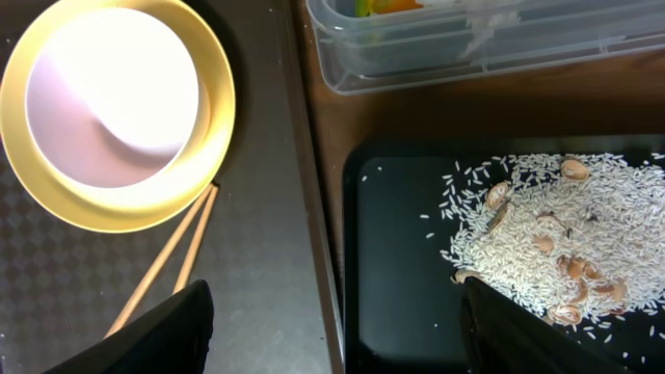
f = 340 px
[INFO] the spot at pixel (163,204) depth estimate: 26.0 centimetres
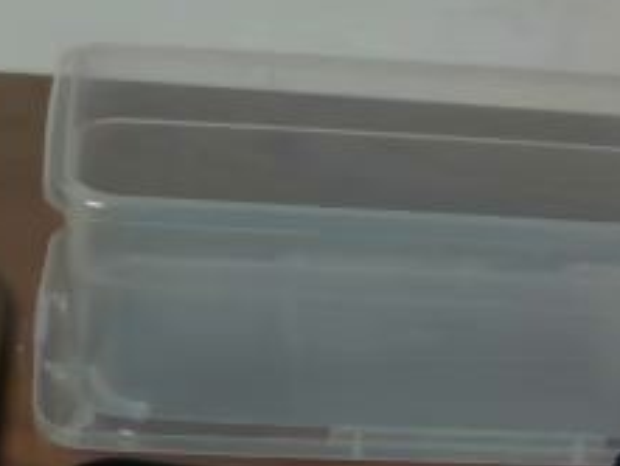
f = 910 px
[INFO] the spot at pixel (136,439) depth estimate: 32.6 centimetres
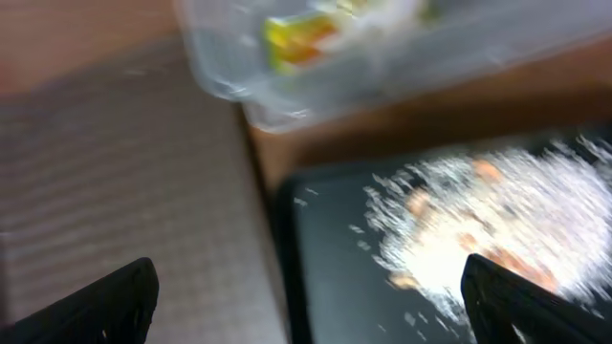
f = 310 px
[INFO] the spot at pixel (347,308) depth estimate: 25.4 centimetres
